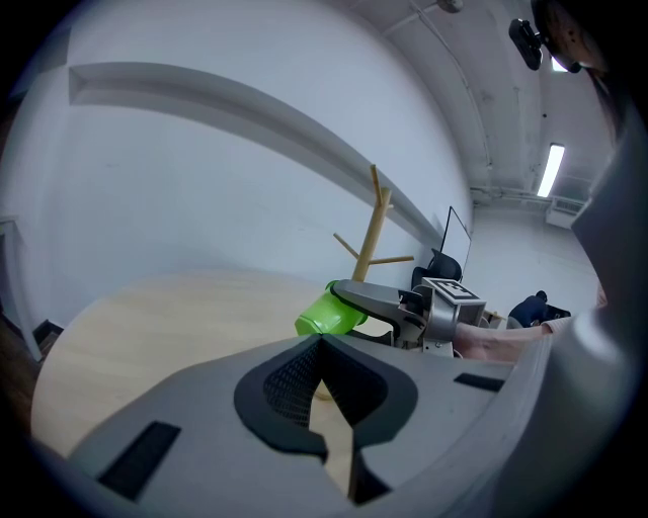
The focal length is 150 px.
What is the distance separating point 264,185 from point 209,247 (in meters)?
0.38

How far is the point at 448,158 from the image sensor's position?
1.41 m

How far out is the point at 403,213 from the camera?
1267 millimetres

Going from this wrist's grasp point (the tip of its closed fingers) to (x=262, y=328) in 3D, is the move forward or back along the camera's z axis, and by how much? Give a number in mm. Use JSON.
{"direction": "forward", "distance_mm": 204}

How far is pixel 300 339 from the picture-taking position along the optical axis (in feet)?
0.32

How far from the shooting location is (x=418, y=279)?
0.77 m

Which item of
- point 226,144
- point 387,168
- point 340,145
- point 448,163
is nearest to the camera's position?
point 226,144

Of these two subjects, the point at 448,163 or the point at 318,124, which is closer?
the point at 318,124

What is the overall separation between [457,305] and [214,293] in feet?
1.66

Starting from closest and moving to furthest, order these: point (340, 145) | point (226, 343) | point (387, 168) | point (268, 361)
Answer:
point (268, 361) → point (226, 343) → point (340, 145) → point (387, 168)

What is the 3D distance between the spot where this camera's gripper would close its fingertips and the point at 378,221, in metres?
0.18

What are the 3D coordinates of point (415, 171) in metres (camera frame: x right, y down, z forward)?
(0.768, -0.673, 1.029)

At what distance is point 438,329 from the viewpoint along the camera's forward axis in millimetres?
110

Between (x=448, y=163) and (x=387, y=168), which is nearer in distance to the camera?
(x=387, y=168)

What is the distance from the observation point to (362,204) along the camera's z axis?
998 millimetres

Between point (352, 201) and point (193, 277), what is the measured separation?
919mm

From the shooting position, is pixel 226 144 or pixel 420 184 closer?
pixel 226 144

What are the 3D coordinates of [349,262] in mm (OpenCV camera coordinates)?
(204, 55, 1047)

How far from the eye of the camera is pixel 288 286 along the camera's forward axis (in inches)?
25.06

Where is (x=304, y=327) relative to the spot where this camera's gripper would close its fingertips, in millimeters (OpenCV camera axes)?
(-25, 24, 43)

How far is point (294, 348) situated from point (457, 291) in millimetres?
180

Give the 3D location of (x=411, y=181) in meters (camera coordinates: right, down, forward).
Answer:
(0.702, -0.565, 1.012)

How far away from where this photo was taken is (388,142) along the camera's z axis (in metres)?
0.81

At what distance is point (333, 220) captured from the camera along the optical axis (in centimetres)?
90.3

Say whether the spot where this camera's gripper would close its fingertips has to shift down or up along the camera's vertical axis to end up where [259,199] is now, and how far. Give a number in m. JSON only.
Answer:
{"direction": "up", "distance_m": 0.311}

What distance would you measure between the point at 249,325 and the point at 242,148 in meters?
0.72

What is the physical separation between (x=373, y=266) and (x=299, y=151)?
96.6 cm
